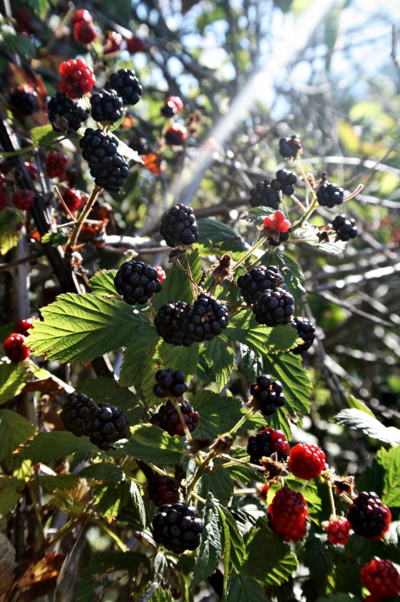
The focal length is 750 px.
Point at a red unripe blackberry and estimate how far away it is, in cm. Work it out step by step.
Location: (289, 515)
Endpoints: (284, 487), (292, 541)
Size in pixels = √((292 - 284)² + (541 - 487)²) = 55 px
Real size ≈ 2.0 cm
Depth = focal length × real size / size in pixels = 750 × 2.0 / 55 = 27.3 cm
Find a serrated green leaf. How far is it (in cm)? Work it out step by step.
Location: (83, 327)
Endpoints: (27, 337), (144, 318)
Size in pixels = √((144 - 27)² + (337 - 318)²) = 119 px
Real size ≈ 4.3 cm
Depth = focal length × real size / size in pixels = 750 × 4.3 / 119 = 27.1 cm
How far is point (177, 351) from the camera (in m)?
0.259
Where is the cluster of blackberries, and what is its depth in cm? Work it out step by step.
Location: (191, 321)
Endpoints: (155, 326), (228, 314)
Size in pixels = √((228 - 155)² + (326 - 314)²) = 74 px
Real size ≈ 2.4 cm
Depth = focal length × real size / size in pixels = 750 × 2.4 / 74 = 24.3 cm
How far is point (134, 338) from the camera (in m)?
0.264
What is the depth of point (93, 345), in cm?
26.8
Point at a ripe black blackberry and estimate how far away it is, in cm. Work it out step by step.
Location: (177, 527)
Endpoints: (159, 511), (198, 546)
Size in pixels = √((198 - 159)² + (546 - 511)²) = 52 px
Real size ≈ 1.7 cm
Depth = focal length × real size / size in pixels = 750 × 1.7 / 52 = 24.5 cm
